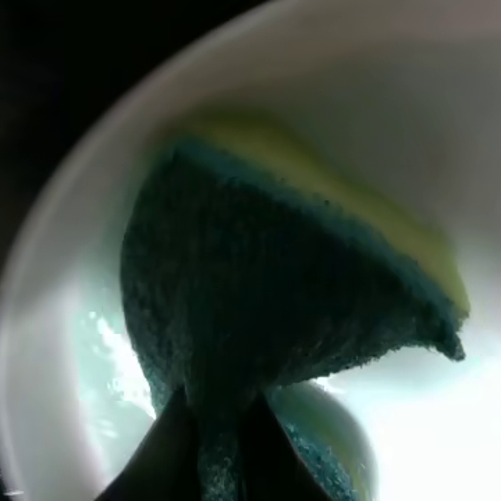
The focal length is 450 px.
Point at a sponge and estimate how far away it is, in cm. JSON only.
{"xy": [288, 279], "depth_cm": 8.3}
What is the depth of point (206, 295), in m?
0.082
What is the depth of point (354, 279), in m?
0.085
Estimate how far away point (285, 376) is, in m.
0.085
